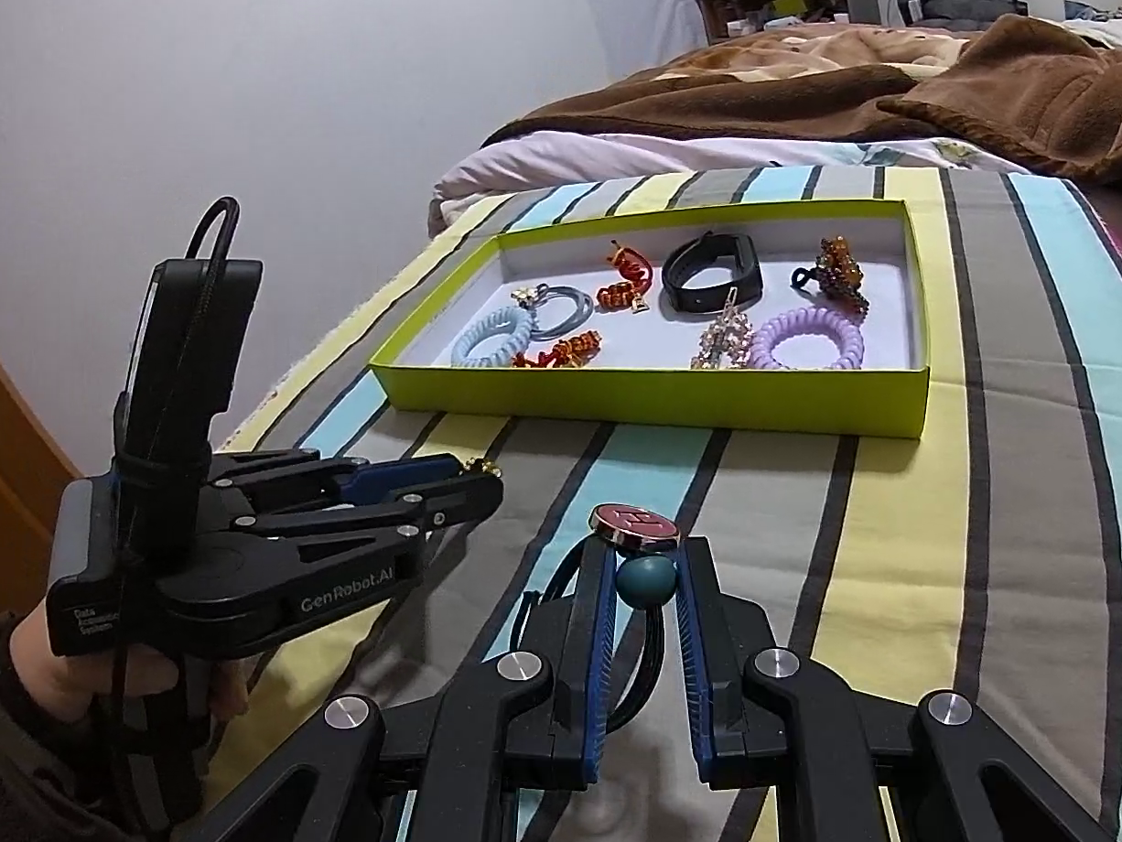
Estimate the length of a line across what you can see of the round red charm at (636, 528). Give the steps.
True size ≈ 2.0 cm
Opposite edges: (589, 517), (677, 539)
Size in pixels = √((677 − 589)² + (539 − 517)²) = 91 px
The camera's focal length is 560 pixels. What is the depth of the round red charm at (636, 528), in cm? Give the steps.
Distance = focal length × true size / size in pixels = 560 × 2.0 / 91 = 12.3 cm
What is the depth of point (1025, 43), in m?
0.492
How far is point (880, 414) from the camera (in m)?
0.194
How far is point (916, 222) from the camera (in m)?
0.312
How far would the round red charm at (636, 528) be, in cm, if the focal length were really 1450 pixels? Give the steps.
Distance = focal length × true size / size in pixels = 1450 × 2.0 / 91 = 31.9 cm
